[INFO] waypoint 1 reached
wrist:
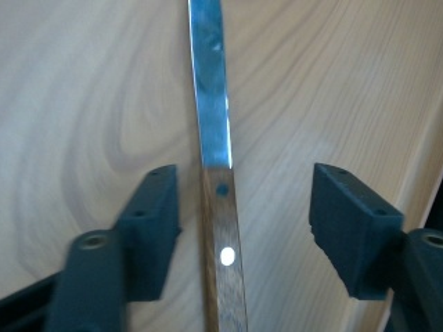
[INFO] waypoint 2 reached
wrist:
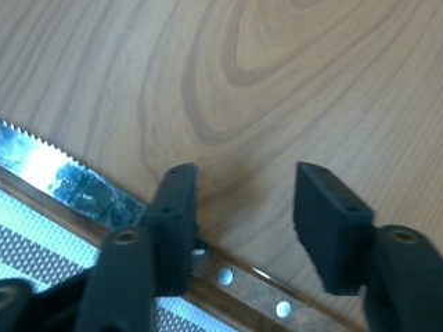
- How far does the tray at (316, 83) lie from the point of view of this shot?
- 12.9 cm.
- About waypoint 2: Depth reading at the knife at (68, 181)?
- The knife at (68, 181) sits about 10.9 cm away.
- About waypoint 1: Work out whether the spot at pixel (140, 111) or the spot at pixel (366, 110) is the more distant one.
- The more distant is the spot at pixel (366, 110).
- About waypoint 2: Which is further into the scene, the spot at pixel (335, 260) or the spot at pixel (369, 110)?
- The spot at pixel (369, 110) is the more distant one.
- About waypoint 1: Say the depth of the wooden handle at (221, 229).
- Roughly 12.4 cm.
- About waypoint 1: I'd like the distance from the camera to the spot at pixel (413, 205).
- The spot at pixel (413, 205) sits about 16.4 cm away.
